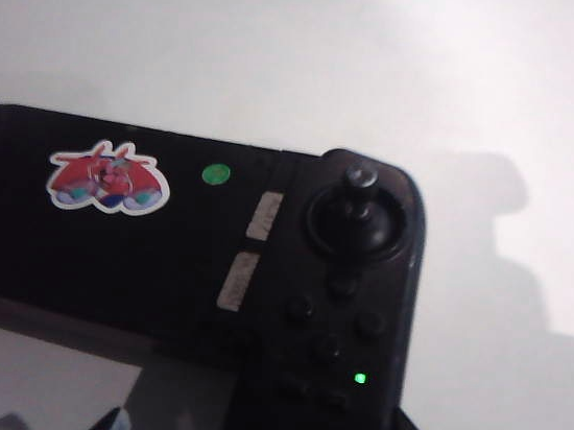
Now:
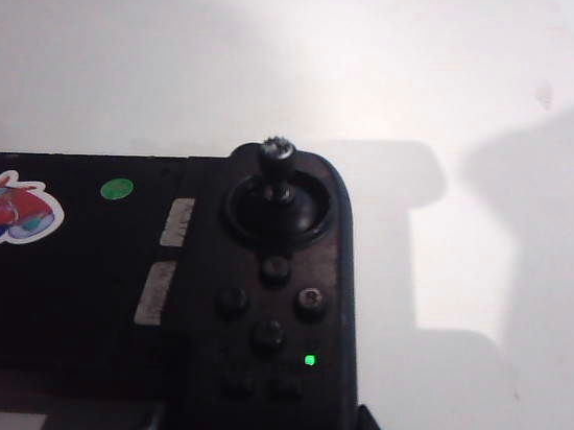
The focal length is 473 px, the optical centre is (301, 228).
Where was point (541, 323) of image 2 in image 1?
out of view
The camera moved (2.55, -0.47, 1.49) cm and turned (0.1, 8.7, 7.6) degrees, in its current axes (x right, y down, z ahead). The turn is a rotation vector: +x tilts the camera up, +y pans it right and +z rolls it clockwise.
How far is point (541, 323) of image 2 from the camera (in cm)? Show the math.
In image 1: out of view, so can't triangulate
Depth by eye ≈ 15.4 cm
